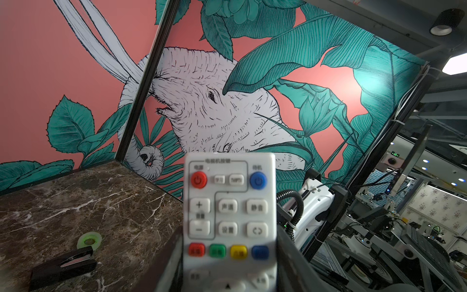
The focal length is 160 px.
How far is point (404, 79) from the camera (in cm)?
61.3
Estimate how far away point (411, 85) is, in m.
0.613
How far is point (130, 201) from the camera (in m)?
0.630
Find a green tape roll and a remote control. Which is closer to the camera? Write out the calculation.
Green tape roll: pixel (93, 235), depth ~ 45.3 cm
Remote control: pixel (229, 181), depth ~ 8.5 cm
Depths: 8.5 < 45.3
Closer to the camera: remote control
